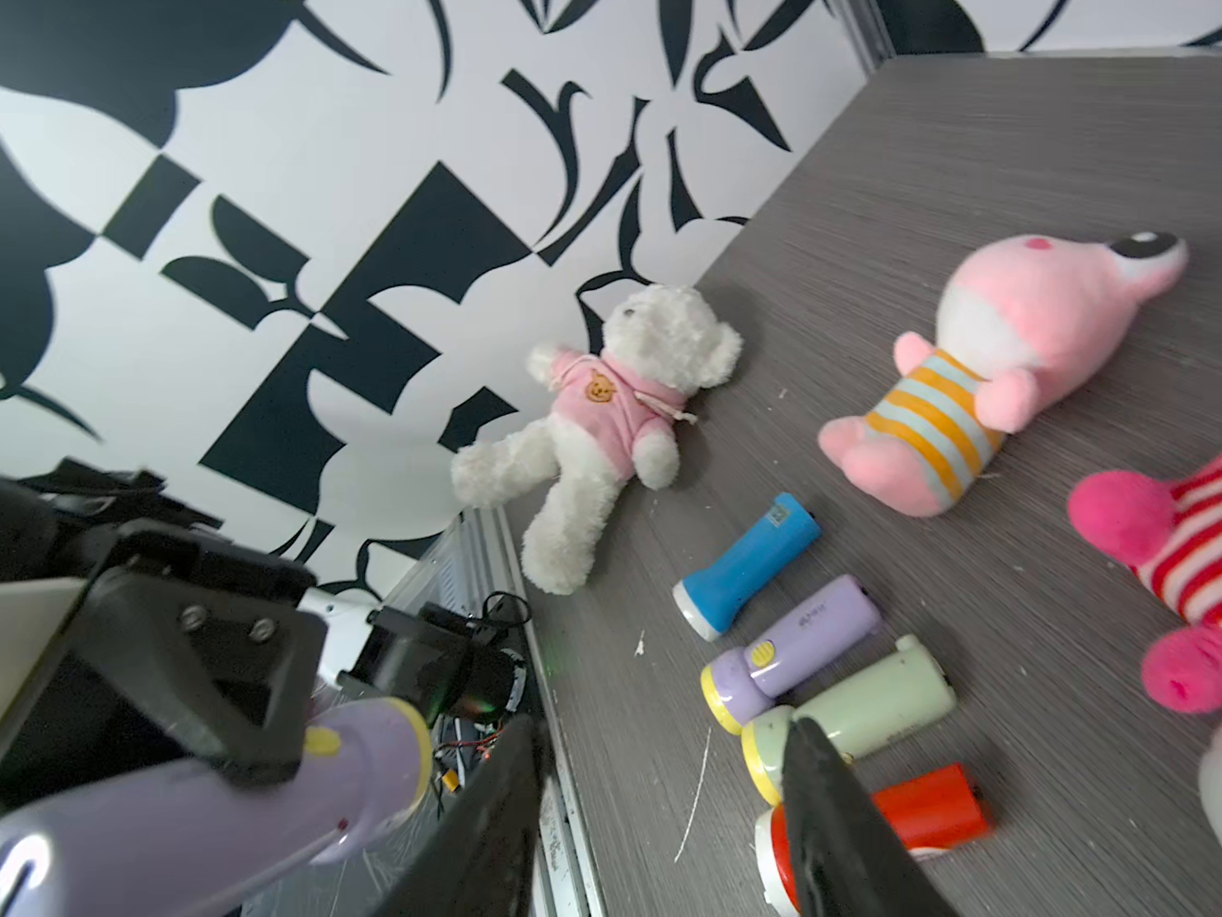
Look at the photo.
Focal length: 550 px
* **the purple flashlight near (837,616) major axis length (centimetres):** 12.0
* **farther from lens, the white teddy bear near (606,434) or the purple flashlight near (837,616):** white teddy bear
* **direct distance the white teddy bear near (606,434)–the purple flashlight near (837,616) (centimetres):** 27.7
